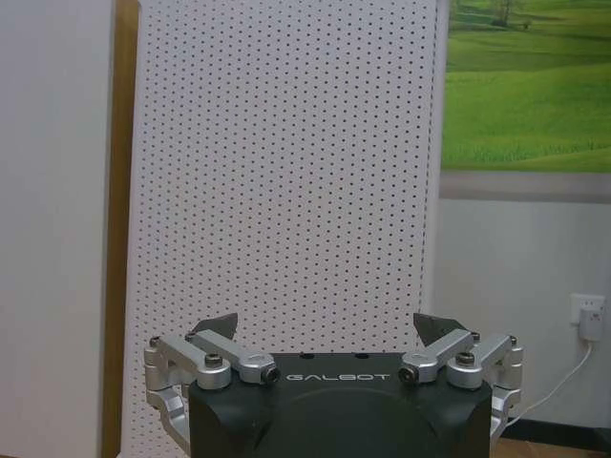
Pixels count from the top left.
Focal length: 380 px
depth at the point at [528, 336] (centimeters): 107
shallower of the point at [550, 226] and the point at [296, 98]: point at [296, 98]
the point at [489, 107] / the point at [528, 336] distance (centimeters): 67
